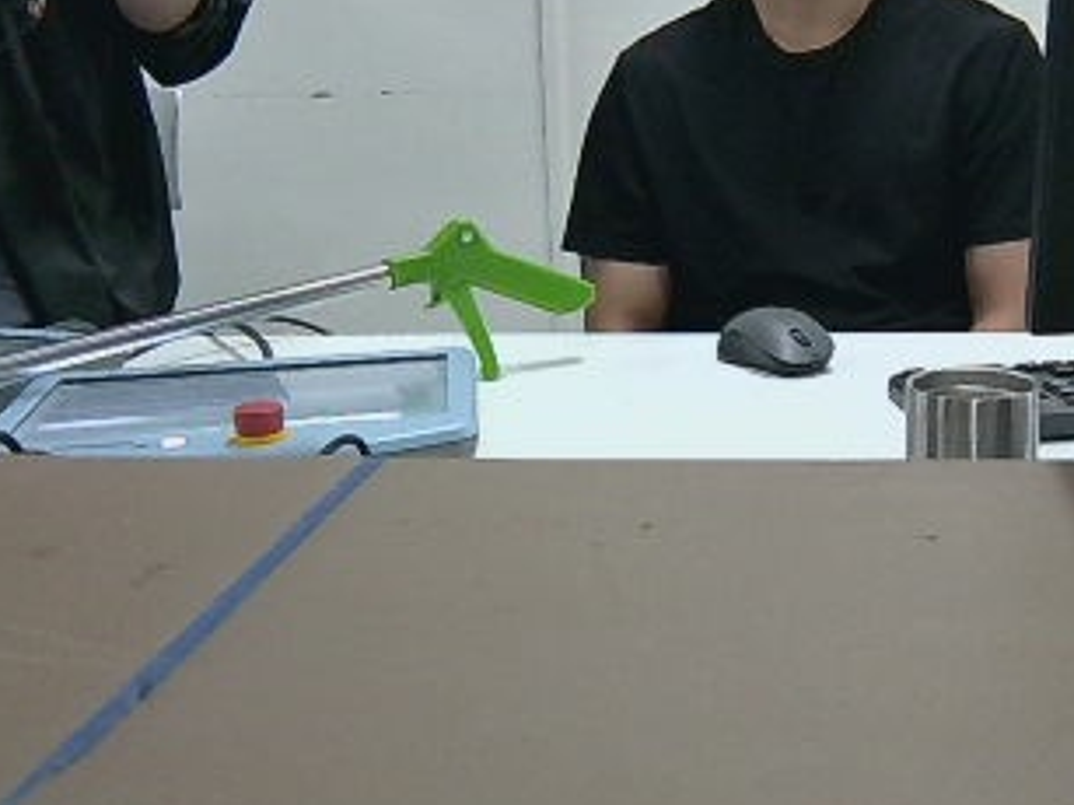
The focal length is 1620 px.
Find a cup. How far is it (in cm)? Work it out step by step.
Position in the image: (967, 407)
Edges: (904, 413), (1037, 413)
Apparent size = 1037 - 904 = 133 px
True size ≈ 5.5 cm
Distance = focal length × true size / apparent size = 1620 × 5.5 / 133 = 67.0 cm
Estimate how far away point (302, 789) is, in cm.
39.5
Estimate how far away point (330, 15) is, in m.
2.47
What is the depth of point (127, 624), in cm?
49.7
